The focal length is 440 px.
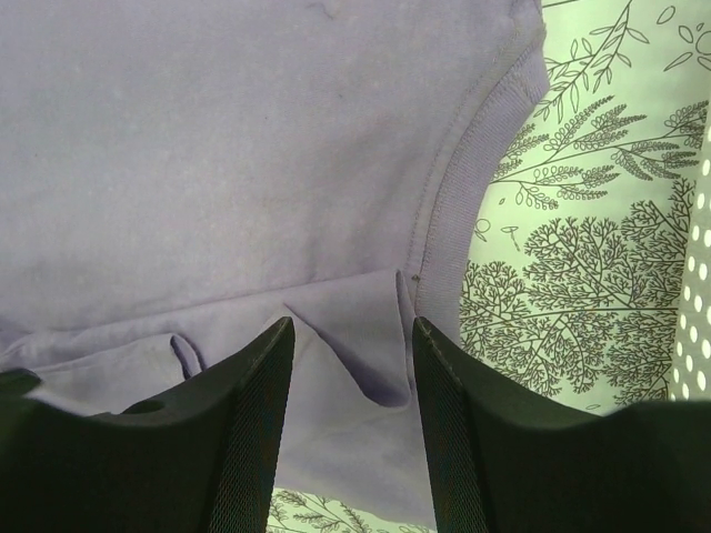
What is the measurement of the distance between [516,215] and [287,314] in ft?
0.350

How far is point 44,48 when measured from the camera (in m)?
0.193

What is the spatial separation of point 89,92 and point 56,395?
15.6cm

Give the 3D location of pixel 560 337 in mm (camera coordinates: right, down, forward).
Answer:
(89, 28, 188)

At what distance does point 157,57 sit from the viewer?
18.5 centimetres

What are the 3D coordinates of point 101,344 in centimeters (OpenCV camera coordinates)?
(-13.4, 3.9, 22.9)

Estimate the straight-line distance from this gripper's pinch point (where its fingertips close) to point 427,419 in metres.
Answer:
0.041

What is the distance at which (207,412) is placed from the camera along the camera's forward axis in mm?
71

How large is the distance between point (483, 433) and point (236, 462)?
46 mm

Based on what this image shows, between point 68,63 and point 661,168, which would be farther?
point 68,63

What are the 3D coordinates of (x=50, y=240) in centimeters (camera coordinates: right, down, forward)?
(-15.6, -1.6, 22.1)

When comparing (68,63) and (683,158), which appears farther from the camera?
(68,63)

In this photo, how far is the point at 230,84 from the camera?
0.598ft

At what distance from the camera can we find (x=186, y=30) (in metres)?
0.179

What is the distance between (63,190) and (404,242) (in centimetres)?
16.8

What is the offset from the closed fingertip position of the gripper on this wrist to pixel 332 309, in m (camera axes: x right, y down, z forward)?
(-0.009, -0.003, 0.043)

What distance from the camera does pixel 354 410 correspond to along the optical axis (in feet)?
0.634

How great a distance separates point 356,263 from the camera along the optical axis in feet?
0.636

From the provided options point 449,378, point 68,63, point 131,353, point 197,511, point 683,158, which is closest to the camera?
point 197,511

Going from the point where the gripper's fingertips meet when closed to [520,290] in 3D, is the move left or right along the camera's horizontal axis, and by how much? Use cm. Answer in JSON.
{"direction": "right", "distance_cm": 7.2}

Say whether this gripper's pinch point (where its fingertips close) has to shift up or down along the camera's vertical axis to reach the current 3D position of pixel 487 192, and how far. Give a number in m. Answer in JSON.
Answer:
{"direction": "up", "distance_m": 0.051}

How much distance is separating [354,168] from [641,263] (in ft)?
0.401

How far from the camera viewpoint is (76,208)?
0.698 ft

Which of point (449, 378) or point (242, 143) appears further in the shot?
point (242, 143)

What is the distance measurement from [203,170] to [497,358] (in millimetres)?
156

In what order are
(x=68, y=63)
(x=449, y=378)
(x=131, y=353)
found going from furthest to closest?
(x=131, y=353)
(x=68, y=63)
(x=449, y=378)

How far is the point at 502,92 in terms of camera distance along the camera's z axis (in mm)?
164
